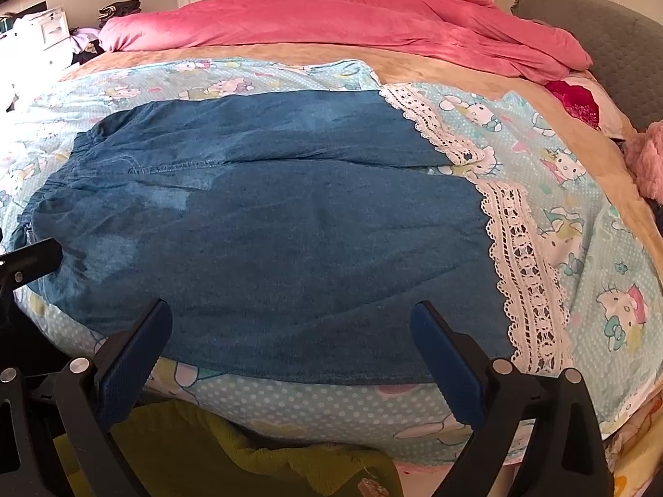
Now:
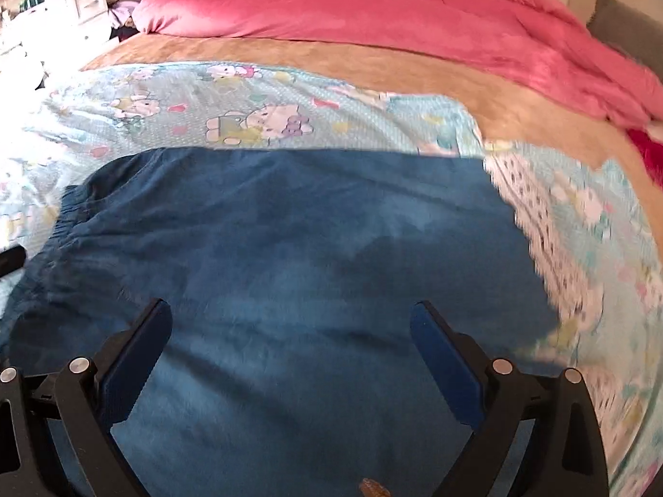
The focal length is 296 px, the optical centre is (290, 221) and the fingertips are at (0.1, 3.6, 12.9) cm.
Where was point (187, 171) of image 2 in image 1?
[171, 110]
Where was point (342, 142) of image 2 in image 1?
[274, 90]
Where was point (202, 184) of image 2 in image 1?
[182, 114]
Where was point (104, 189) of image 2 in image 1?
[108, 131]
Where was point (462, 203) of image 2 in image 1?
[361, 111]
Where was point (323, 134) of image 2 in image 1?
[262, 89]
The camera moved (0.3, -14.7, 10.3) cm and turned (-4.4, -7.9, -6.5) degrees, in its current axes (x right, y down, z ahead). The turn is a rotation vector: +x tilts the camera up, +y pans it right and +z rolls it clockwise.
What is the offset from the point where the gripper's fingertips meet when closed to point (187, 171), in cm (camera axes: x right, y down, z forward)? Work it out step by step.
Match in image 1: (171, 110)
Lens distortion: too large to triangulate
Depth by eye: about 26.0 cm
Right of the camera: about -9.6 cm
Down from the camera: about -4.7 cm
From the fingertips = (right, down, depth) - fingertips = (-9.6, -4.7, 26.0) - (0.1, 3.6, 12.9) = (-9.7, -8.3, 13.1) cm
Between the fingers? no
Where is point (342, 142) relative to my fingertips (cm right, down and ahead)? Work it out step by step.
Match in image 1: (274, 90)
Lens distortion: too large to triangulate
Depth by eye: about 30.5 cm
Right of the camera: about 5.5 cm
Down from the camera: about -8.5 cm
From the fingertips = (right, down, depth) - fingertips = (5.5, -8.5, 30.5) - (0.1, 3.6, 12.9) = (5.4, -12.1, 17.6) cm
Between the fingers? no
